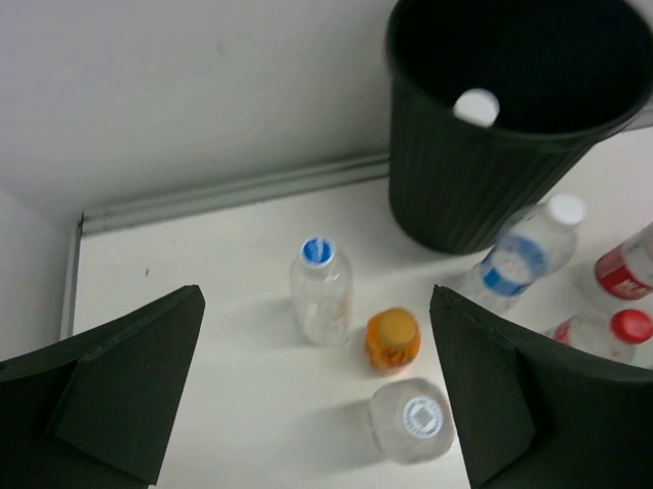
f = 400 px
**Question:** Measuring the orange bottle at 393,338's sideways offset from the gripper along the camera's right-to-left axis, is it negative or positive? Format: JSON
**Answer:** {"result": "negative"}

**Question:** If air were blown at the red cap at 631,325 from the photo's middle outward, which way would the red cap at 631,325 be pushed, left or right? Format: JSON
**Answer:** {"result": "right"}

